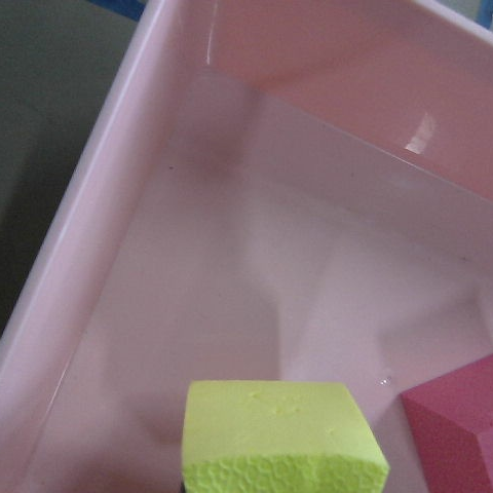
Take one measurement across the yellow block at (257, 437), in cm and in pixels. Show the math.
Real size ≈ 6.1 cm
Endpoints: (183, 437), (374, 437)
Size in the image = 374 - 183 = 191 px
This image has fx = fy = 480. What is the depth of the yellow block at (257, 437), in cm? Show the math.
Distance = focal length * real size / size in the image = 480 * 6.1 / 191 = 15.3 cm
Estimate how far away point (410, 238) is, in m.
0.256
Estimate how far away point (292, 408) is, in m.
0.166
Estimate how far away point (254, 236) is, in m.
0.241
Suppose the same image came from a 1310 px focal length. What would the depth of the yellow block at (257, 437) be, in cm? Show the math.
Distance = focal length * real size / size in the image = 1310 * 6.1 / 191 = 41.8 cm
